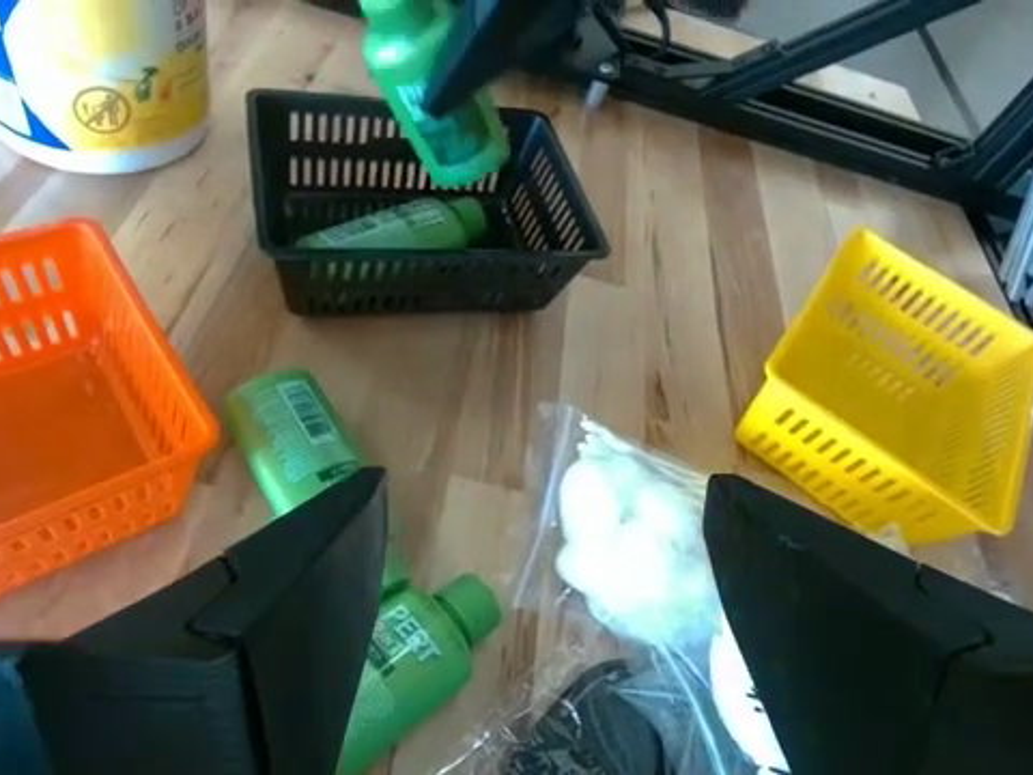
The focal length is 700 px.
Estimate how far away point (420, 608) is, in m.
0.238
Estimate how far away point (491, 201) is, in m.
0.406
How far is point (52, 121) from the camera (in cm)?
32.3
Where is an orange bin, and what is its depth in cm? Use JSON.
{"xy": [5, 427], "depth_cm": 26.3}
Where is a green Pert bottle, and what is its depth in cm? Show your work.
Location: (302, 455)
Edges: (246, 459), (331, 408)
Size in the image = √((331 − 246)² + (459 − 408)²) = 99 px
True size ≈ 3.7 cm
Depth = focal length × true size ÷ size in the image = 700 × 3.7 ÷ 99 = 26.2 cm
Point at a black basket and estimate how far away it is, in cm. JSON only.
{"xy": [336, 164], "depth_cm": 36.4}
